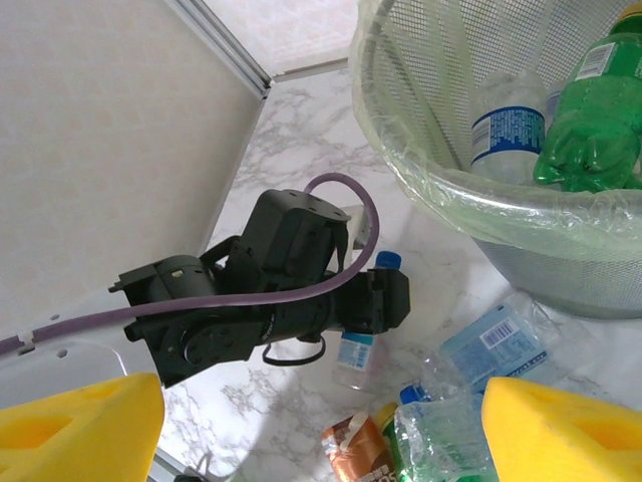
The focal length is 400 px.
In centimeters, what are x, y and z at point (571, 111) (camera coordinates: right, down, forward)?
(17.7, -9.4, 27.7)

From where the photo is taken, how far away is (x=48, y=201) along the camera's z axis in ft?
1.901

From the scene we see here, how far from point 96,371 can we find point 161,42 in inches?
26.45

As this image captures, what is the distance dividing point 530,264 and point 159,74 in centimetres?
69.4

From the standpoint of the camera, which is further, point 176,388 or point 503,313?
point 176,388

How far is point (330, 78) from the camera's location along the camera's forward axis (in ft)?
2.412

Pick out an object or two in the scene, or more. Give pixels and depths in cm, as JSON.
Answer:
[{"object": "pale green bag", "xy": [441, 192], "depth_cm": 19.2}, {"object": "green plastic bottle", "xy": [587, 121], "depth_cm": 27.2}, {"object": "blue label", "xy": [507, 125], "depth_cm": 31.4}]

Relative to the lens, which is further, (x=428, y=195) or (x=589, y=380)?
(x=589, y=380)

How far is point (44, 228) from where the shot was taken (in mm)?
577

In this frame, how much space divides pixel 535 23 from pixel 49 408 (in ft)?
1.319

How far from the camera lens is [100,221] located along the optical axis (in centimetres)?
64.4

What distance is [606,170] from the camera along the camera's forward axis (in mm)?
265

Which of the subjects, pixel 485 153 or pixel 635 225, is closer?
pixel 635 225

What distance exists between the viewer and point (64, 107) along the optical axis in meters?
0.588

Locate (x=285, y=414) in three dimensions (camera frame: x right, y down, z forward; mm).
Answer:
(-46, 219, 507)

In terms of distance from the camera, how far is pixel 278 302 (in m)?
0.300

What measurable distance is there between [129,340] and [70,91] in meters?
0.530

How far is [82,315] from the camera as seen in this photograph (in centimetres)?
24.2
